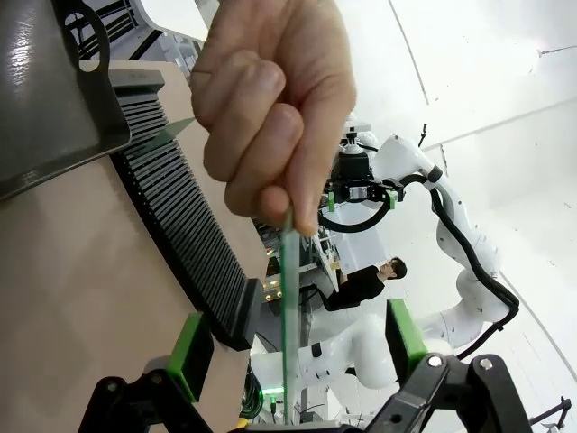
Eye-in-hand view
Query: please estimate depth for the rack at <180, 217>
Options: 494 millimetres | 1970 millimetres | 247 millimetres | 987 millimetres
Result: 494 millimetres
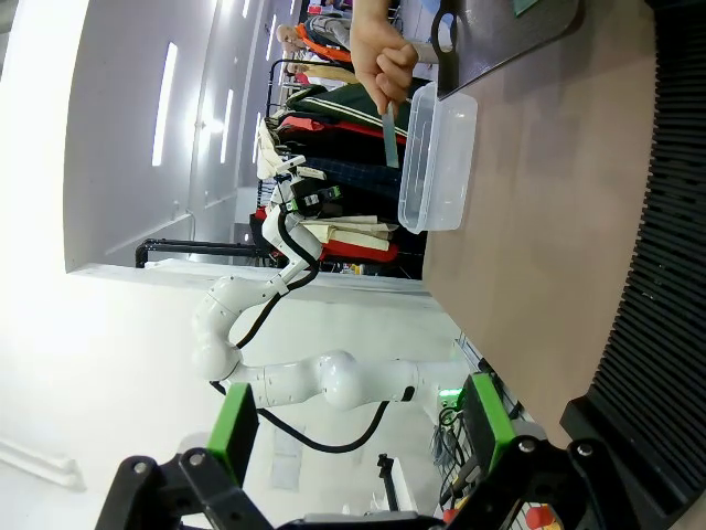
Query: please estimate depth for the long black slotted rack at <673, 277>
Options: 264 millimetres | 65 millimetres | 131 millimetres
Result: 264 millimetres
